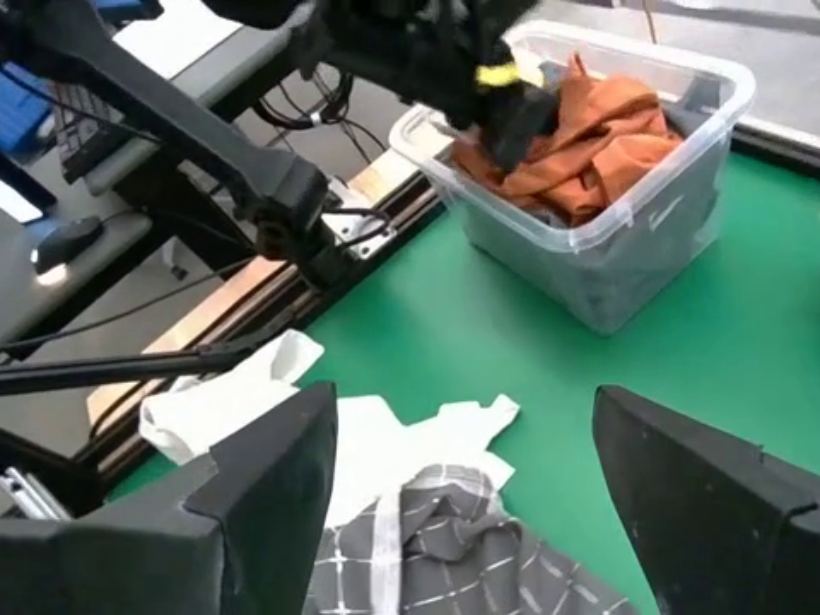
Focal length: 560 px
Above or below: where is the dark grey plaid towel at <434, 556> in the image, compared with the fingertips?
below

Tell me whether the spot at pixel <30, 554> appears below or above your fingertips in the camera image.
below

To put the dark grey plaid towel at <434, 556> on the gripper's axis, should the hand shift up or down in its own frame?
down

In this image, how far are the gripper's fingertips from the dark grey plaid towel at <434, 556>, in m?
0.327

